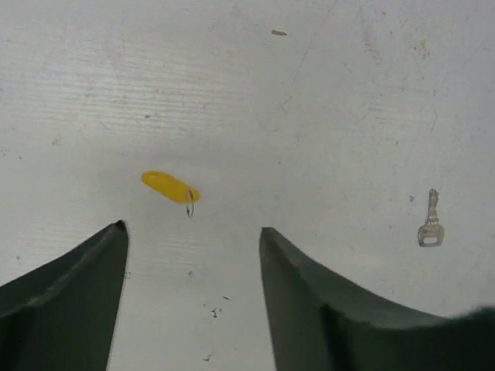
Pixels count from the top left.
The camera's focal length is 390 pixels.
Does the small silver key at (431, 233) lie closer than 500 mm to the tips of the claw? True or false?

True.

